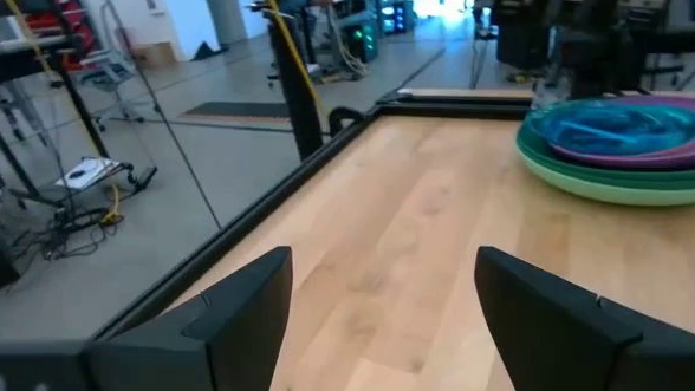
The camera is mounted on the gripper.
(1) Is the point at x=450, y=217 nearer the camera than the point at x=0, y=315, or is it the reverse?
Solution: The point at x=450, y=217 is in front.
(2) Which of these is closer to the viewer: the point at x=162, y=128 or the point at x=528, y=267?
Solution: Pretty sure it's the point at x=528, y=267.
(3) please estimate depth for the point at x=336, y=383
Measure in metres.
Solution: It's 0.29 metres away.
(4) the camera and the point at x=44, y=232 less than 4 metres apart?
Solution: Yes.
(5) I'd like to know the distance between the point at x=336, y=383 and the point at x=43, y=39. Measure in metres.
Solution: Somewhere around 2.79 metres.
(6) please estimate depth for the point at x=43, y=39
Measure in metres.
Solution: 2.20 metres or so.
